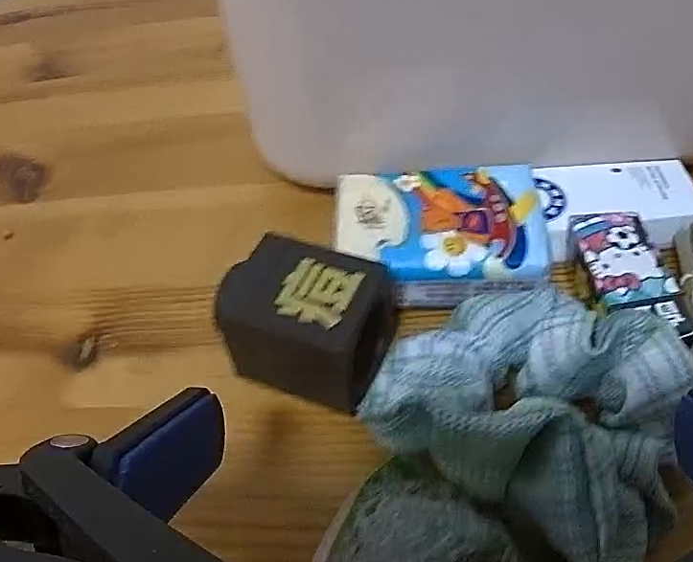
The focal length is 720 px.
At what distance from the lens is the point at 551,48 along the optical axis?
7.85 inches

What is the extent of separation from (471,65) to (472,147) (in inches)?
1.37

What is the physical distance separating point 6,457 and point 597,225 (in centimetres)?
19.4

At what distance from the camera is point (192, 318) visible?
22.7cm

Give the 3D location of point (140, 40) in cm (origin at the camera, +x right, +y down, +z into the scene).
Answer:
(-11.3, -12.5, 35.6)

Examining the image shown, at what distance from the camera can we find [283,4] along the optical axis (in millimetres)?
191

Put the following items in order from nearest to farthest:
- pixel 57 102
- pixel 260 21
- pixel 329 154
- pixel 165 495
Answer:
1. pixel 165 495
2. pixel 260 21
3. pixel 329 154
4. pixel 57 102

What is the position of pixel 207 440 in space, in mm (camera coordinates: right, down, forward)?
(-28, 32, 138)

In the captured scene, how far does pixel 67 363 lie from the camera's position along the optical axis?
219 millimetres

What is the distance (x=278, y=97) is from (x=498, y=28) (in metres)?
0.073

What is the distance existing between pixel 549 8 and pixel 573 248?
0.072m

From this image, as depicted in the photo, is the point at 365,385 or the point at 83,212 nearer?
the point at 365,385

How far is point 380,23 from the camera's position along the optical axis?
0.194 metres

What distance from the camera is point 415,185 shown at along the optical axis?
0.228 meters

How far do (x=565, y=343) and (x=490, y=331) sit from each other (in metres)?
0.025

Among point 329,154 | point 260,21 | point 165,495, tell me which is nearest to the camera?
point 165,495

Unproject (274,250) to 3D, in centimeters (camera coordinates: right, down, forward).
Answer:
(-2.0, -0.8, 20.0)

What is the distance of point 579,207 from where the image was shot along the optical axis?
0.224 m

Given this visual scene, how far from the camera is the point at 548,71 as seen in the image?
0.207m

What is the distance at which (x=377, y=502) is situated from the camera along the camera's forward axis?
0.506 feet

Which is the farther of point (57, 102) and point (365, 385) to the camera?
point (57, 102)

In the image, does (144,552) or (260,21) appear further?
(260,21)

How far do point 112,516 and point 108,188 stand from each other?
21.6 cm
